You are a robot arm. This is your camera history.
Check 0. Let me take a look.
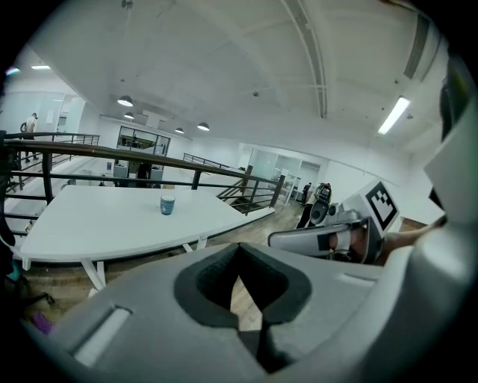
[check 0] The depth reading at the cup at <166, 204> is 1.7 feet.
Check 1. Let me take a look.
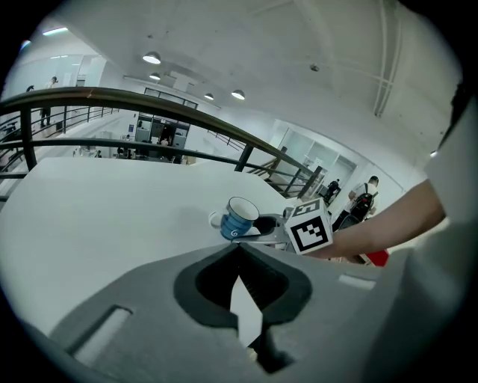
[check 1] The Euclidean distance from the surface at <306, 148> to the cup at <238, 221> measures 18.5 feet.
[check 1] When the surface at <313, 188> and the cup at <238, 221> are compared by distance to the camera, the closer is the cup at <238, 221>.
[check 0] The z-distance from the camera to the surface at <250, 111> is 13.2 feet.
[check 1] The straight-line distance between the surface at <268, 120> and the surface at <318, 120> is 7.0 feet.
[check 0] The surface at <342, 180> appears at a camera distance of 11.3 feet.
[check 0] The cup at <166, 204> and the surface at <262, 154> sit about 18.6 feet from each other.
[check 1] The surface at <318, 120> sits 9.5 feet from the camera.
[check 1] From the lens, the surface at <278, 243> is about 0.7 feet away.
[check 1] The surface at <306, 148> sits 14.9 feet from the camera.
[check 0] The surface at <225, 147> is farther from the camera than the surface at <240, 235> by 11.3 feet.
